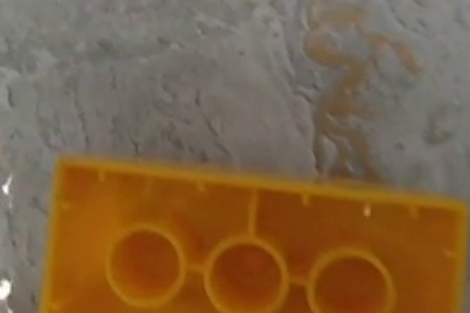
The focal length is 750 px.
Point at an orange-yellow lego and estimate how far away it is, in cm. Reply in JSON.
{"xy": [312, 287], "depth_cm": 11.4}
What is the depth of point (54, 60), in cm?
14.4
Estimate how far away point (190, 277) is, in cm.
12.4
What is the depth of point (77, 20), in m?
0.14
